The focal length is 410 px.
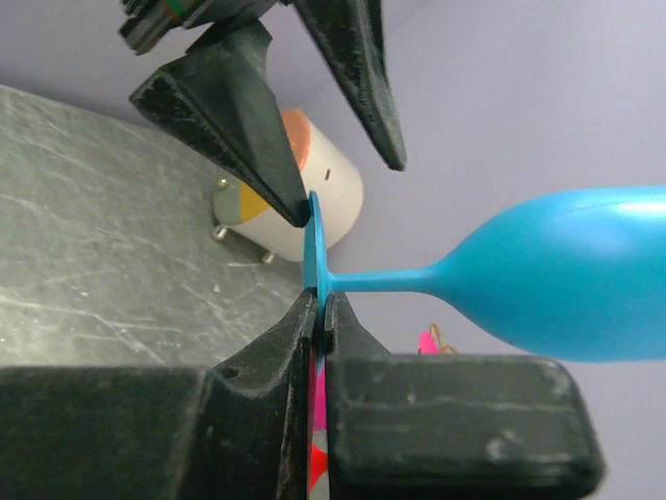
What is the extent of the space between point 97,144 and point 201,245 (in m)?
0.226

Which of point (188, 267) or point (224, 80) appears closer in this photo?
point (224, 80)

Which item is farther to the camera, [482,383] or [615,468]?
[615,468]

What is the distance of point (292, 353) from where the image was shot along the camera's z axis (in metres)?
0.086

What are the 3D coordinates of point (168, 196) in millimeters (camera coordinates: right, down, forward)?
(-301, -88, 710)

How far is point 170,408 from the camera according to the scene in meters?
0.032

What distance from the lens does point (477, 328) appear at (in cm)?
75.8

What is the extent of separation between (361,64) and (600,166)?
67.7 centimetres

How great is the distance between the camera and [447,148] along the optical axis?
0.785 meters

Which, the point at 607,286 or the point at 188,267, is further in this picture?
the point at 188,267

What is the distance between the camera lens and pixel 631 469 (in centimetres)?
63.0

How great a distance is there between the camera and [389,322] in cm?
84.5

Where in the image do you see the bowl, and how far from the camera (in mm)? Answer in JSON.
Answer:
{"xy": [562, 281], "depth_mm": 152}

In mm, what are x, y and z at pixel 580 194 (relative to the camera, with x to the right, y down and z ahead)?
(99, -22, 168)

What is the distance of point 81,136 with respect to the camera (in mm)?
621

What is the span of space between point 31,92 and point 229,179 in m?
0.319

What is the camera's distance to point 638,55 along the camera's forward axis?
2.079 ft

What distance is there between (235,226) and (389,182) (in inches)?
12.96
